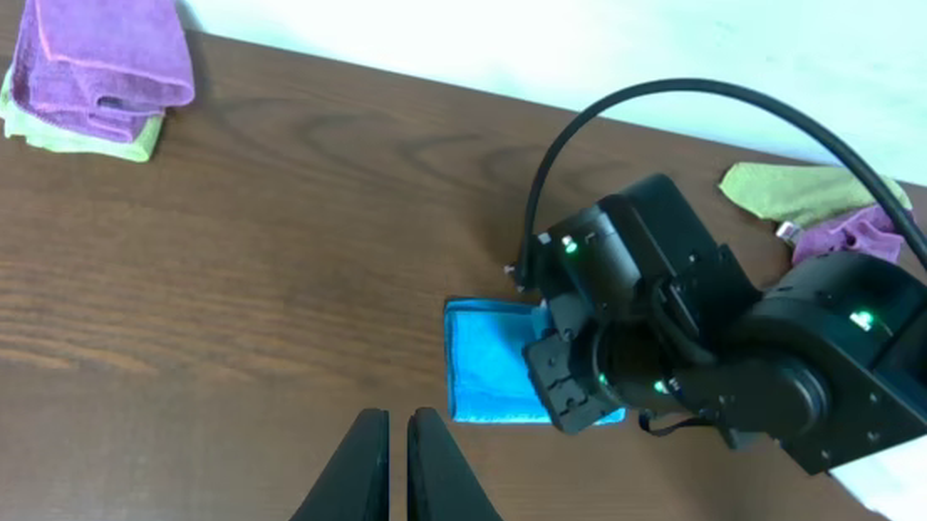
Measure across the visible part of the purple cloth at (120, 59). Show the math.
Actual span ≈ 14.8 cm
Endpoints: (18, 42), (191, 72)
Span in pixels = √((191 − 18)² + (72 − 42)²) = 176 px
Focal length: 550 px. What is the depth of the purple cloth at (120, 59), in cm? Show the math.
Depth = focal length × actual span / span in pixels = 550 × 14.8 / 176 = 46.2 cm
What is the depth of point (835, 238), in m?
0.677
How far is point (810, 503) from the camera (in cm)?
55.9
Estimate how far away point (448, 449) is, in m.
0.075
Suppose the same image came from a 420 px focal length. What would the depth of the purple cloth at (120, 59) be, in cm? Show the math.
Depth = focal length × actual span / span in pixels = 420 × 14.8 / 176 = 35.3 cm
